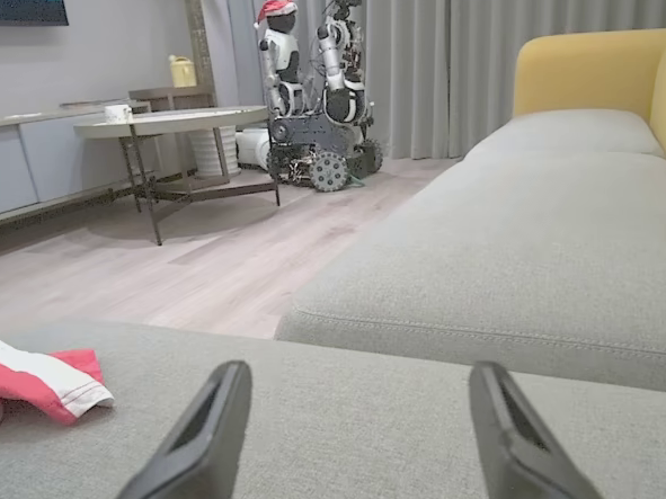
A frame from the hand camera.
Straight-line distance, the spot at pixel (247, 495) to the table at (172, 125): 2.06 m.
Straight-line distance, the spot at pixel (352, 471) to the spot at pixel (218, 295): 1.41 m.
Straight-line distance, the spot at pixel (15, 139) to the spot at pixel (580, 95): 2.39 m.
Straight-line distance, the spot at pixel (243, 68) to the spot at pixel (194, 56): 0.67 m.
